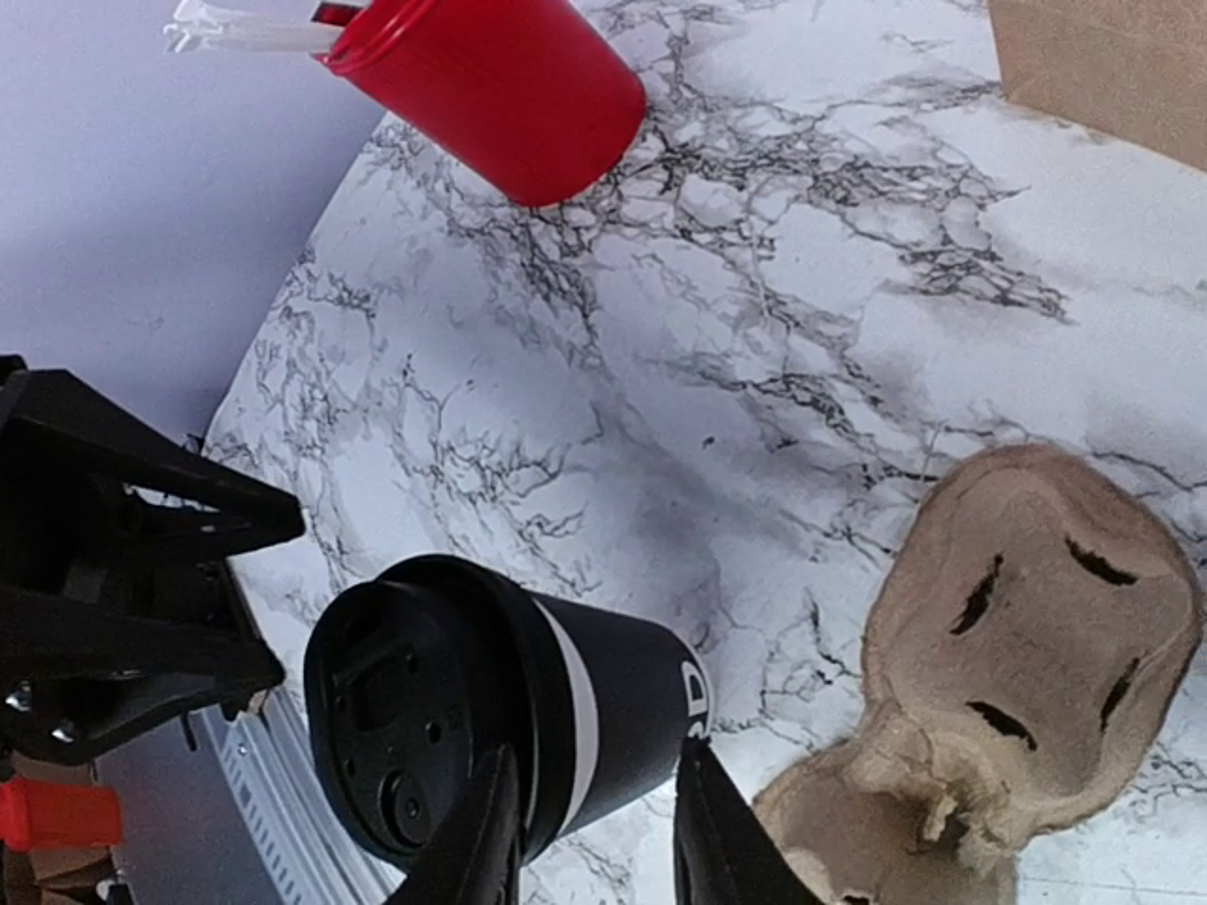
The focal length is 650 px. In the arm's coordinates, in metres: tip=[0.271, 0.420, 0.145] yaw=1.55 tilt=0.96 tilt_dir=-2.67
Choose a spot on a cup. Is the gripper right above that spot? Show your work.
Cup: at (510, 83)
Where the gripper would land: (814, 712)
Error right in the picture ~ -0.079 m
Error up in the picture ~ 0.265 m
Picture right, in the arm's axes = (cos(yaw), sin(yaw)) = (cos(1.55), sin(1.55)) = (0.021, 1.000)
Picture up, in the arm's axes = (-sin(yaw), cos(yaw)) = (-1.000, 0.021)
Move = error right * picture right + error up * picture up = -0.079 * (0.021, 1.000) + 0.265 * (-1.000, 0.021) = (-0.267, -0.073) m
New position = tip + move = (0.271, 0.420) + (-0.267, -0.073) = (0.004, 0.347) m
Length of the move = sqrt((-0.267)**2 + (-0.073)**2) = 0.277 m
Lined up (within 0.02 m)? 0.277 >= 0.02, so no
